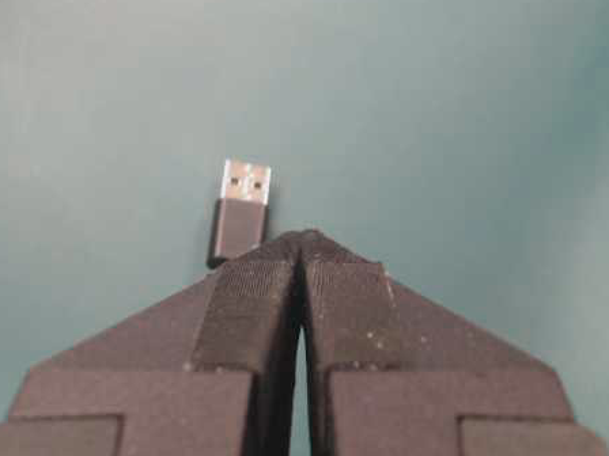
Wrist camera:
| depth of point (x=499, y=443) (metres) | 0.074 |
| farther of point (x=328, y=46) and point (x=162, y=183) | point (x=328, y=46) |
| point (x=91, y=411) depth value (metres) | 0.076 |
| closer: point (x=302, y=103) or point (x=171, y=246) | point (x=171, y=246) |
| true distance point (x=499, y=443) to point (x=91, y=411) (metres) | 0.035 |
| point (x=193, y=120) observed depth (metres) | 0.226 |
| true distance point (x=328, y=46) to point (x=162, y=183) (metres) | 0.068 |
